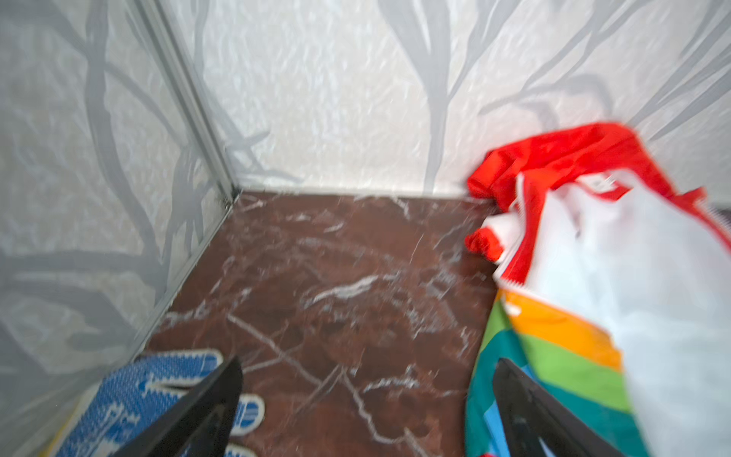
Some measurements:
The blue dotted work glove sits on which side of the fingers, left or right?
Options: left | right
left
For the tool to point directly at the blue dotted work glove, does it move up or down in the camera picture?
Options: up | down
down
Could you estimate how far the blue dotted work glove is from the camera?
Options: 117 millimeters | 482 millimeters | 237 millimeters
237 millimeters
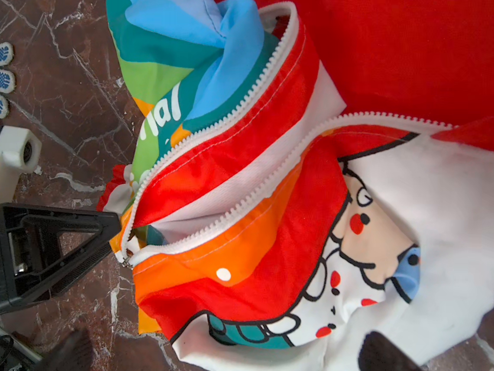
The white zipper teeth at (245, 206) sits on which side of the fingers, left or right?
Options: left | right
right
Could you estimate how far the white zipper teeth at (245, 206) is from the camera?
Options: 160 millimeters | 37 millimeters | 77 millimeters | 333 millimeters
160 millimeters
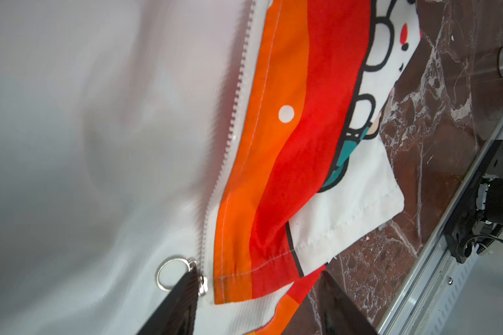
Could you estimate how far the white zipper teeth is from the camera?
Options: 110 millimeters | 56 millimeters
110 millimeters
